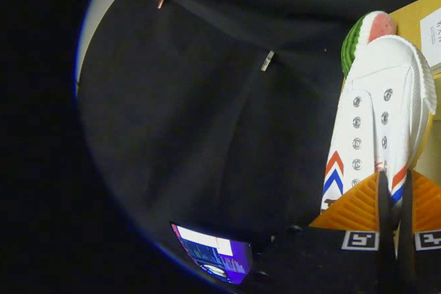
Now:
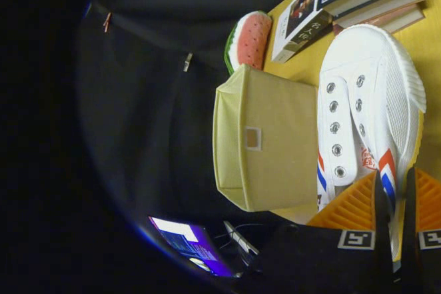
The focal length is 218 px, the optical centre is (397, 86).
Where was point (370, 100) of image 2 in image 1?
moved
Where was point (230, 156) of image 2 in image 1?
hidden
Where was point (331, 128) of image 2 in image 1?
moved
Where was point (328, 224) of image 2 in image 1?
on the gripper
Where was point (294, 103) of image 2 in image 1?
out of view
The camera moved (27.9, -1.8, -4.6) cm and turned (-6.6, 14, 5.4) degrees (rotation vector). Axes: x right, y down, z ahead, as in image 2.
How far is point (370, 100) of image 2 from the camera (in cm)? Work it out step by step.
Same point in image 1: it moved, so can't triangulate
Depth ≈ 14.1 cm
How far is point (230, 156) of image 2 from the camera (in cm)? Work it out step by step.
Same point in image 1: hidden, so can't triangulate
Depth ≈ 35.8 cm
